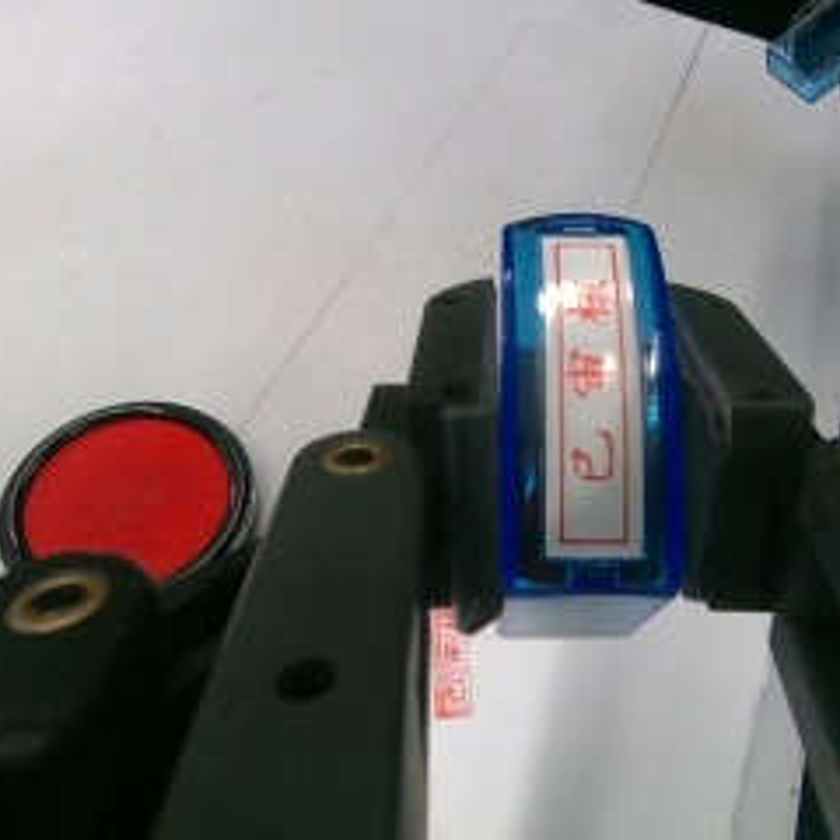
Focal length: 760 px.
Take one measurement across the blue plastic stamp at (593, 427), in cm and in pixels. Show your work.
Physical size ≈ 5.9 cm
Endpoints: (593, 215), (593, 635)
Apparent size = 635 − 215 = 420 px
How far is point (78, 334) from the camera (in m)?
0.261
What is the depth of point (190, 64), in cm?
35.5
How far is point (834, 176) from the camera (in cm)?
38.2
